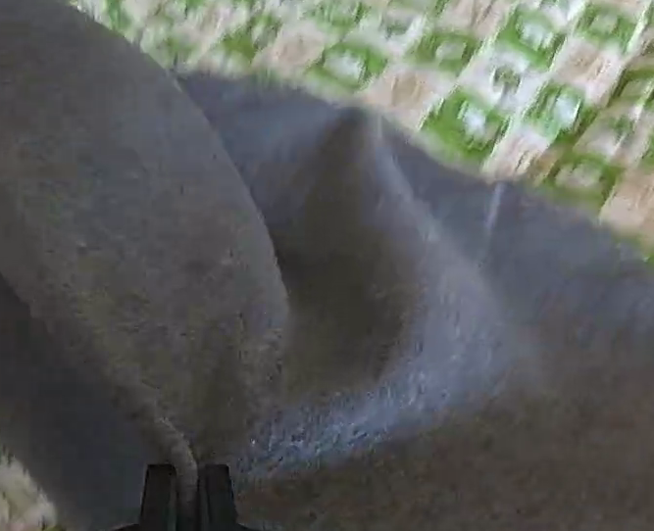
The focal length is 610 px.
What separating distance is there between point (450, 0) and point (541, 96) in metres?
0.098

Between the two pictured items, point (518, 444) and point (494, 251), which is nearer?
point (518, 444)

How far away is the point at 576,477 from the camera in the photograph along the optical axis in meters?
0.150

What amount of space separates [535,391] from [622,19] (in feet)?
1.019

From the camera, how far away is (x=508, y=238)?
207mm

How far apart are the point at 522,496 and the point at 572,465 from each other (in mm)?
19

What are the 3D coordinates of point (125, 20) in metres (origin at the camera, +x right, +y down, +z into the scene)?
(-0.141, -0.188, 0.410)

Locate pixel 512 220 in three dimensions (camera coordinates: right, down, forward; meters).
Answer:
(0.068, -0.017, 0.212)

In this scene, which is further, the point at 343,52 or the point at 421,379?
the point at 343,52

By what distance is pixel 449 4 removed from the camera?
36.9cm

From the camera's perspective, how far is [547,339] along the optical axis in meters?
0.182

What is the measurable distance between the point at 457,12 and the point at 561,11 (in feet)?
0.238

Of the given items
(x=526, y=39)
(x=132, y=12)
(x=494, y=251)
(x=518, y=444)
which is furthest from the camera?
(x=132, y=12)

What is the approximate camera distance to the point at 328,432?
0.496ft

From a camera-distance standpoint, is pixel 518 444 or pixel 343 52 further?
pixel 343 52

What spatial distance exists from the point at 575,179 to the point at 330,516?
221mm

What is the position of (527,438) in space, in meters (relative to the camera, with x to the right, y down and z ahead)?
(0.058, 0.046, 0.158)

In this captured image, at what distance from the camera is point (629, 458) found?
0.503ft

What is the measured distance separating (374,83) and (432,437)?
22.9 cm

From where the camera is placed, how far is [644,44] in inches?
13.36

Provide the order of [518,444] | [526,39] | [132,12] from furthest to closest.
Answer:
[132,12], [526,39], [518,444]

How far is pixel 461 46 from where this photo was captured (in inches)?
13.60

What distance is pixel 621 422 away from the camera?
0.161 meters
